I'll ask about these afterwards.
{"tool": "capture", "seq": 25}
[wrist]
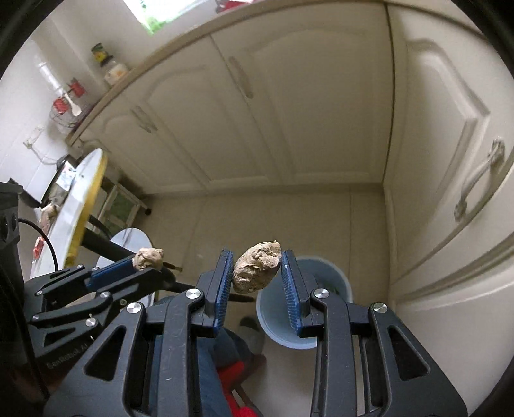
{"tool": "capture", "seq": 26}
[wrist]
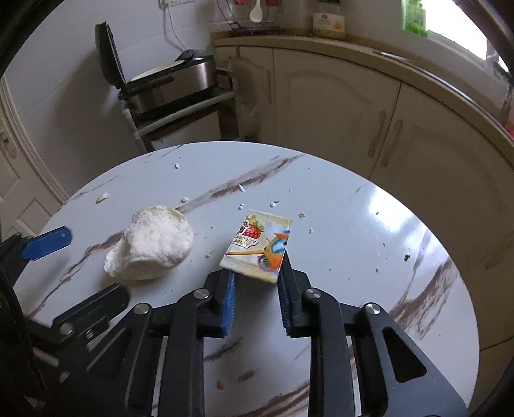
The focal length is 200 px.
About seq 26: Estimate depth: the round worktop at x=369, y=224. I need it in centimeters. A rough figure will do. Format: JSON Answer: {"answer_cm": 15}
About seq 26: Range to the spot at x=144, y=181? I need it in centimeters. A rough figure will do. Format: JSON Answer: {"answer_cm": 20}
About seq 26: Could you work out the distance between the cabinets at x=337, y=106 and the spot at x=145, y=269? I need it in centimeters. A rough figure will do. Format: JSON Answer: {"answer_cm": 58}
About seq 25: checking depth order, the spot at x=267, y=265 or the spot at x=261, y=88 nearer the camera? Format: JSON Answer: {"answer": "spot at x=267, y=265"}
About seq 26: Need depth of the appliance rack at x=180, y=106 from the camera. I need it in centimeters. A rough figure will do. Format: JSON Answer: {"answer_cm": 64}
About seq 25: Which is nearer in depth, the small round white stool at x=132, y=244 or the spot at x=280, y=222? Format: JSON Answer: {"answer": "small round white stool at x=132, y=244"}
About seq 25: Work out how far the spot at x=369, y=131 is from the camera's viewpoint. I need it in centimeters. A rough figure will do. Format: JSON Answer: {"answer_cm": 54}
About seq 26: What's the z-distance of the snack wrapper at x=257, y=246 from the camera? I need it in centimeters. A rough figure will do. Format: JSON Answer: {"answer_cm": 11}
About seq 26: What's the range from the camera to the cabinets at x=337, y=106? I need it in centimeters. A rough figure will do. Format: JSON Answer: {"answer_cm": 47}
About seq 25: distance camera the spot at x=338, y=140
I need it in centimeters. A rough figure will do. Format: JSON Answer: {"answer_cm": 61}
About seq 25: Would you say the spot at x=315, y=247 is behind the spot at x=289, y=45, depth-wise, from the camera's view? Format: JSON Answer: {"answer": true}
